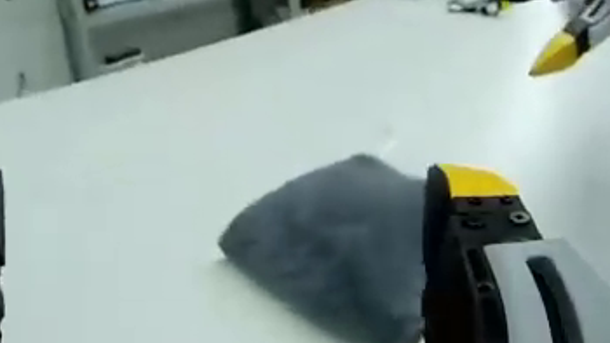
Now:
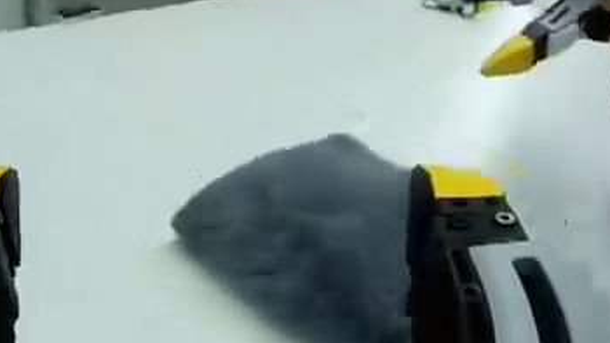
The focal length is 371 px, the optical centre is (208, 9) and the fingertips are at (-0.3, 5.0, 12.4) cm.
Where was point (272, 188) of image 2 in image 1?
[302, 206]
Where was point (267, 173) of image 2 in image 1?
[298, 193]
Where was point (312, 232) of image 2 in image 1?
[337, 240]
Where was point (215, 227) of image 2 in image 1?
[254, 242]
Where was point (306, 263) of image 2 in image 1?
[331, 267]
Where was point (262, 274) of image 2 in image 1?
[293, 279]
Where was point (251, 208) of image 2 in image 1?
[283, 224]
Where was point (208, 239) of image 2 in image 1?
[252, 253]
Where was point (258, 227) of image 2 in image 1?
[289, 240]
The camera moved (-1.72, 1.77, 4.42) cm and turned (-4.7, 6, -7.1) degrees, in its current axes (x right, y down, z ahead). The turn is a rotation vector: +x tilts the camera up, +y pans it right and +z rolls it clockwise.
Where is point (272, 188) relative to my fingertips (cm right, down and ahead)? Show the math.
Match in image 1: (302, 206)
Lens distortion: too large to triangulate
Estimated depth ~ 23.8 cm
Right of the camera ~ 4.5 cm
Down from the camera ~ 12.7 cm
Offset = (right, down, depth) - fingertips = (4.5, 12.7, 23.8) - (-0.3, 5.0, 12.4) = (4.8, 7.7, 11.4) cm
Would the fingertips close on that exact spot? no
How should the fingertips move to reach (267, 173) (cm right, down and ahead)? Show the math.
Match in image 1: (298, 193)
Lens distortion: too large to triangulate
Estimated depth ~ 25.6 cm
Right of the camera ~ 4.4 cm
Down from the camera ~ 12.3 cm
Offset = (right, down, depth) - fingertips = (4.4, 12.3, 25.6) - (-0.3, 5.0, 12.4) = (4.7, 7.3, 13.2) cm
Would the fingertips close on that exact spot? no
